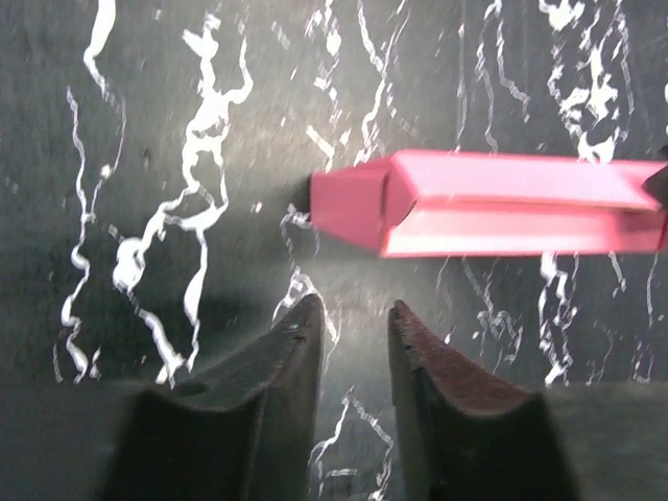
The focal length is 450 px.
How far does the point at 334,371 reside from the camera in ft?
0.728

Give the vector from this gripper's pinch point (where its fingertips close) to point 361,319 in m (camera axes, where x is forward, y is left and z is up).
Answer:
(0.074, -0.008, -0.015)

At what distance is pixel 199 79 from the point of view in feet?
0.624

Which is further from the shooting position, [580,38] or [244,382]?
[580,38]

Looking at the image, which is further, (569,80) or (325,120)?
(569,80)

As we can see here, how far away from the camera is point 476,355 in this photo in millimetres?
247

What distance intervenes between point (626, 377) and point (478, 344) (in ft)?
0.411

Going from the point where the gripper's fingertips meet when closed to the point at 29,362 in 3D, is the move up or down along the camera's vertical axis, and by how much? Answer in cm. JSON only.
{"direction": "down", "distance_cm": 2.5}

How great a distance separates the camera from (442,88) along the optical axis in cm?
22.4

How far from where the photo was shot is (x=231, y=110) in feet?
0.640

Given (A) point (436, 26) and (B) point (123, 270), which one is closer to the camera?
(B) point (123, 270)

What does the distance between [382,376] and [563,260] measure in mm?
129

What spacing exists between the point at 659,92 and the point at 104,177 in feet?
1.032

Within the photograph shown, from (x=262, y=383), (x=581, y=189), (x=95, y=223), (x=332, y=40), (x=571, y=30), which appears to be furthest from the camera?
(x=571, y=30)

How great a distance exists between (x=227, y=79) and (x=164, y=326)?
0.353ft

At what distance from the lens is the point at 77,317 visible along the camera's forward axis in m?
0.186

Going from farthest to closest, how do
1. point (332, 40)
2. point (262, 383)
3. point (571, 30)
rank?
point (571, 30) → point (332, 40) → point (262, 383)

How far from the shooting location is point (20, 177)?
17.5cm

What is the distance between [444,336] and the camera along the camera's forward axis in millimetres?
239

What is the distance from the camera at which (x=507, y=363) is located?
10.00 inches

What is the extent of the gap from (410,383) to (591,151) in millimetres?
237

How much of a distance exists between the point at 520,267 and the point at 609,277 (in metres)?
0.070

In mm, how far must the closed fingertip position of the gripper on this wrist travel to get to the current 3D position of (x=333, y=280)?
68

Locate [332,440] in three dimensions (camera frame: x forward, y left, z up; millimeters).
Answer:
(225, 0, -96)

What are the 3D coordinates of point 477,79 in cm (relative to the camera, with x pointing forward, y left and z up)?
(22.9, -7.5, 8.8)

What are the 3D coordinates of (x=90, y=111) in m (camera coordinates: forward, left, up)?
(0.179, 0.094, 0.054)

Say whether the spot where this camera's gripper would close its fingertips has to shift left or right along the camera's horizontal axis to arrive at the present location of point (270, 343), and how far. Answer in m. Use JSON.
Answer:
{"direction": "left", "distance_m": 0.021}
